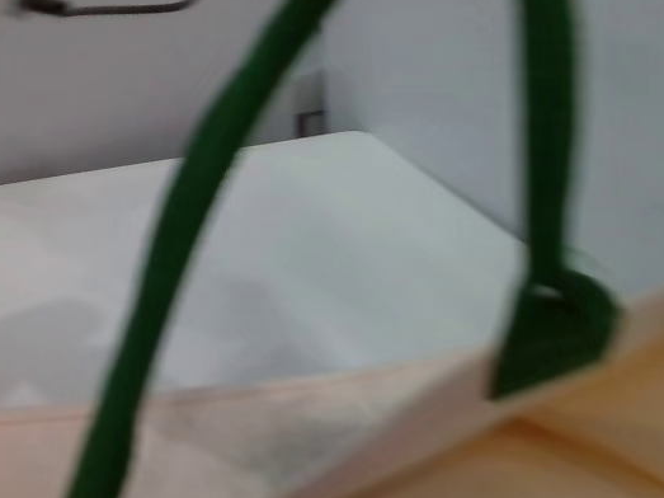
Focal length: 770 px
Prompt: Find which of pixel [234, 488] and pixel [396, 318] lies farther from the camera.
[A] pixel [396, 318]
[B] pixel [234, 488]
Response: [A]

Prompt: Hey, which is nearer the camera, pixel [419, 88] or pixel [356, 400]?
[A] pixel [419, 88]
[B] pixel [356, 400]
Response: [B]

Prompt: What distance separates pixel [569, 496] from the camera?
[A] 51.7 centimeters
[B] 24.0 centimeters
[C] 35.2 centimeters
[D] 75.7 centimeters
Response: [C]

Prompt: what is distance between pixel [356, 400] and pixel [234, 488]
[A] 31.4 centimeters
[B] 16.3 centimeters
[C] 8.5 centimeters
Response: [C]

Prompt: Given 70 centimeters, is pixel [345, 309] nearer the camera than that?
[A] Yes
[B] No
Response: [A]

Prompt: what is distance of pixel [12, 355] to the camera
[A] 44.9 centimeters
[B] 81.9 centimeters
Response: [A]

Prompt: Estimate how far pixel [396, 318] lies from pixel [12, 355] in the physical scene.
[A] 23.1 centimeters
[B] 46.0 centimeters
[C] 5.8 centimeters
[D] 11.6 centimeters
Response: [A]

